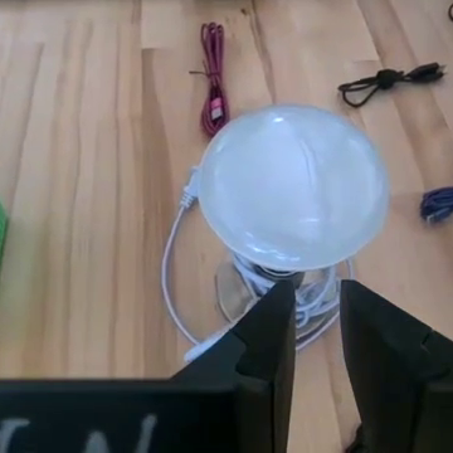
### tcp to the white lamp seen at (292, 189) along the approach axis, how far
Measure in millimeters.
Around 88 millimeters.

